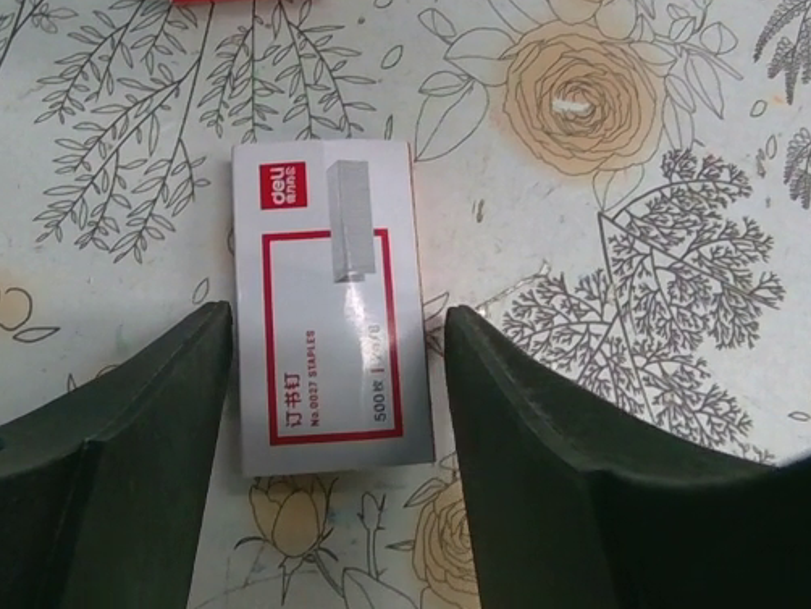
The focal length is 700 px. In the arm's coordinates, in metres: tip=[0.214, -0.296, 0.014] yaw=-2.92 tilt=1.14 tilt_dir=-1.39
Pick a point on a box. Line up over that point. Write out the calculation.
Box: pixel (328, 278)
Where the gripper would land: (338, 316)
Offset right in the image ≈ -0.003 m
Offset up in the image ≈ 0.007 m
Image right, in the arm's axes = (cos(yaw), sin(yaw)) = (cos(-2.92), sin(-2.92)) = (-0.976, -0.220)
Image up, in the arm's axes = (-sin(yaw), cos(yaw)) = (0.220, -0.976)
Move = offset right * image right + offset up * image up = -0.003 * (-0.976, -0.220) + 0.007 * (0.220, -0.976) = (0.004, -0.006) m
Target = tip + move = (0.214, -0.296) + (0.004, -0.006) = (0.218, -0.302) m
Length of the move = sqrt(0.004^2 + (-0.006)^2) = 0.007 m
Lined up already (within 0.02 m)? 0.007 < 0.02, so yes
